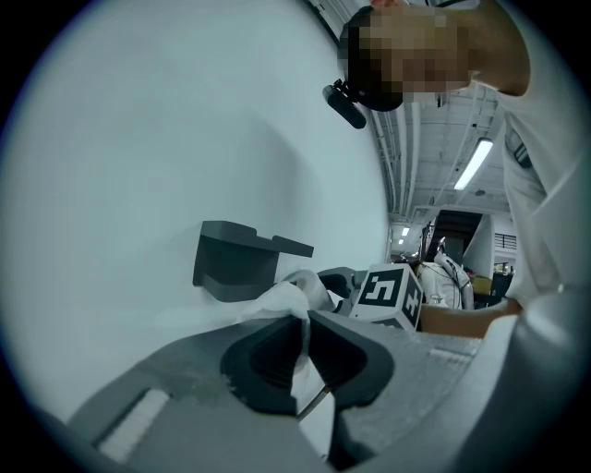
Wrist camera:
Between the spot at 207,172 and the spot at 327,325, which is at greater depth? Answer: the spot at 207,172
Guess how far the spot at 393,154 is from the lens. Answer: about 1581 millimeters
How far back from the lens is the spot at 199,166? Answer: about 165 millimeters
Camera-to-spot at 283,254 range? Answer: about 327 millimeters
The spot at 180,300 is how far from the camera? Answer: about 160 millimeters
